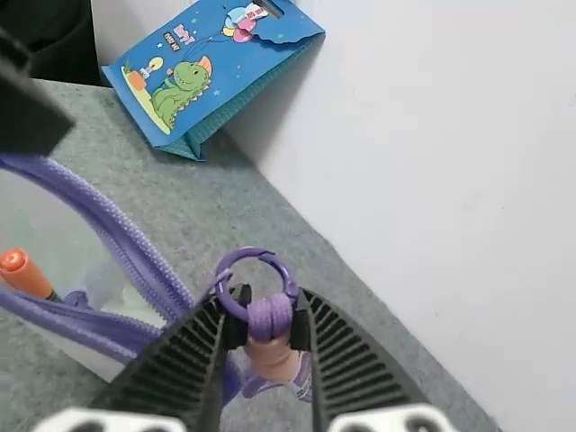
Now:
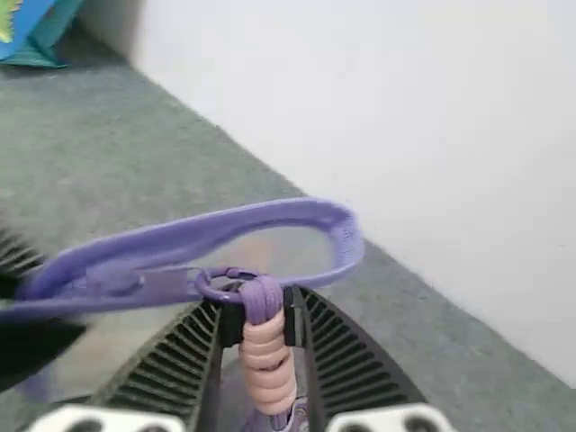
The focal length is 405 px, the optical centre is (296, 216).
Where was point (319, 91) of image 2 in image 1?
[446, 228]
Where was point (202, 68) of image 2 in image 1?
[325, 185]
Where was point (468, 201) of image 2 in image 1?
out of view
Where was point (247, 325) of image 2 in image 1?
moved
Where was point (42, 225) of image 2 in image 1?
hidden
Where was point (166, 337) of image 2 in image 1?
on the gripper
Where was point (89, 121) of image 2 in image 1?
[216, 213]
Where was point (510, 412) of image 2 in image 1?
out of view
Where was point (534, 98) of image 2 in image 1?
out of view
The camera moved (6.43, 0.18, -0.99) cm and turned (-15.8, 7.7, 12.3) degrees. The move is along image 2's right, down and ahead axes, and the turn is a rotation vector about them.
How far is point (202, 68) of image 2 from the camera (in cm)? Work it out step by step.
Match in image 1: (325, 185)
Lens distortion: small
With the camera's turn undone = (325, 185) rotated by (15.8, -7.7, -12.3) degrees = (250, 68)
Shift in x = 250 - 202 = 48 px
Pixels from centre = 250 - 296 = -46 px
Depth = (focal length * move right - pixels from centre * move ahead) / shift = (405 * 6.43 - (-46) * (-0.99)) / 48 = (2604.15 - 45.54) / 48 = 2558.61 / 48 = 53.3 cm
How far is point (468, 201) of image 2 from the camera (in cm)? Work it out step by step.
Match in image 1: out of view, so can't triangulate
Depth ≈ 43.0 cm
